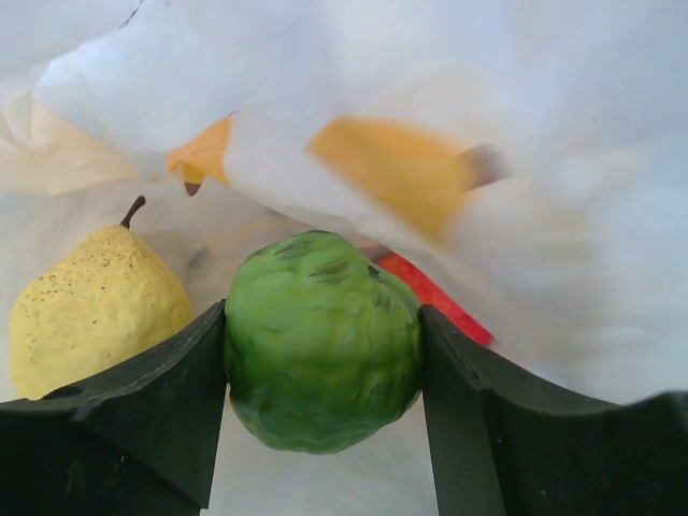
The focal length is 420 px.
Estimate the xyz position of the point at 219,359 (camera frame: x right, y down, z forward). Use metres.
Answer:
(-0.037, 0.028, 0.122)

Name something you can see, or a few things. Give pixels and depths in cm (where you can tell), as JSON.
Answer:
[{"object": "yellow pear-shaped fruit", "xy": [91, 317], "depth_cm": 16.8}, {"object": "bumpy green fruit", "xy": [323, 349], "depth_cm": 11.3}, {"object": "red fruit", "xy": [435, 303]}]

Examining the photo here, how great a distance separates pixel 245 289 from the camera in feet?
0.413

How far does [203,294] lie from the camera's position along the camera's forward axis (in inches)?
9.13

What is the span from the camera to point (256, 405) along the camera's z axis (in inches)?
4.62

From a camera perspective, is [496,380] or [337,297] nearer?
[496,380]

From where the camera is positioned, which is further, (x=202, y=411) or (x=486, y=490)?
(x=202, y=411)

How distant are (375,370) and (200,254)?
15.3 cm

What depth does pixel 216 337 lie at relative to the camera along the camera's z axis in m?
0.119

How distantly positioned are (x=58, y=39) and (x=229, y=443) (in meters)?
0.244

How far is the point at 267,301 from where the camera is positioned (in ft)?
0.395

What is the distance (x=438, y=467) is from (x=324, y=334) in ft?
0.160

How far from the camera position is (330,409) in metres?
0.113

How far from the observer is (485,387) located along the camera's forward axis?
0.263 ft

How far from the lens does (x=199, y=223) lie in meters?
0.237

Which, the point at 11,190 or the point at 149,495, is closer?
the point at 149,495

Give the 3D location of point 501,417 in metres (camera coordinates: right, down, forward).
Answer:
(0.026, 0.026, 0.070)

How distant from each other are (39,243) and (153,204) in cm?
5.9
